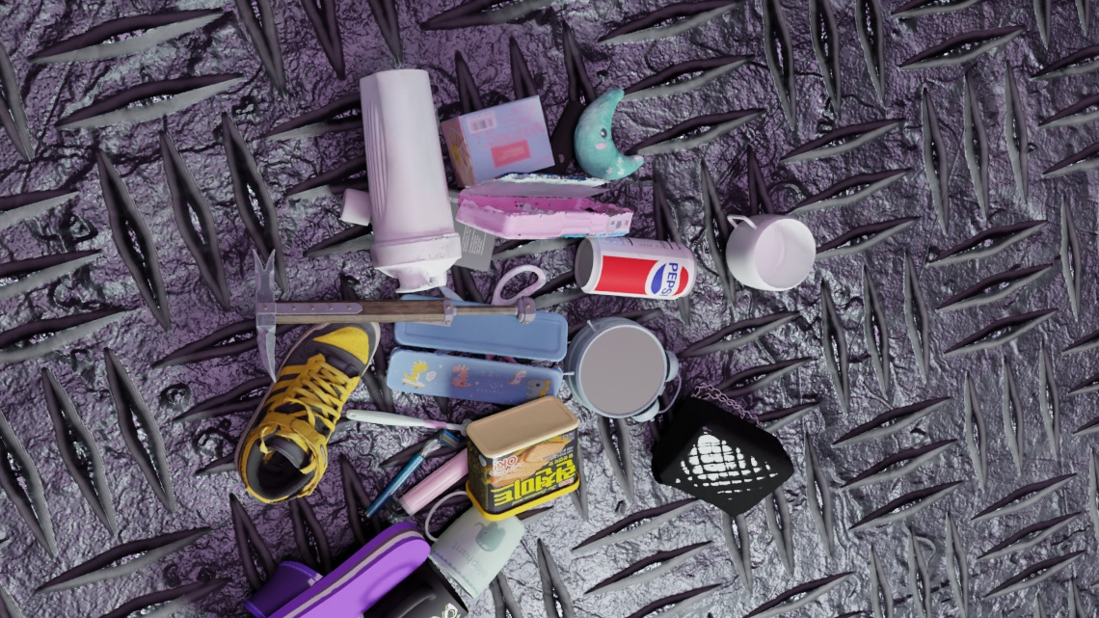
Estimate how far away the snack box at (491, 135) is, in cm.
98.0
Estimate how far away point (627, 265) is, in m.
1.027
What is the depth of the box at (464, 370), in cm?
103.4
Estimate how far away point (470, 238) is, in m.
0.974
